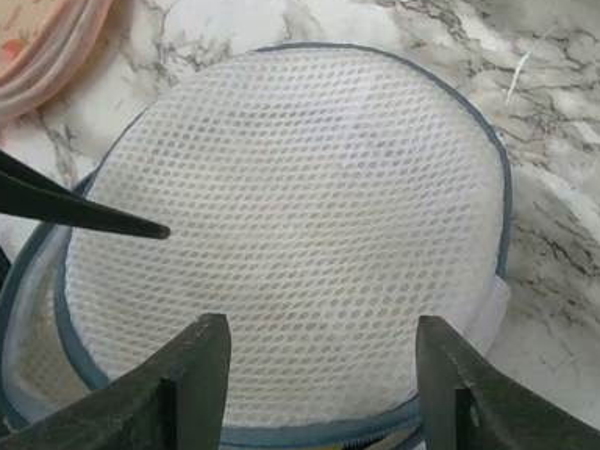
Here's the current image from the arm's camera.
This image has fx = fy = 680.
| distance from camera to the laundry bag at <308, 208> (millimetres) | 241 |
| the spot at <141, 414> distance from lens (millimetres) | 90 |
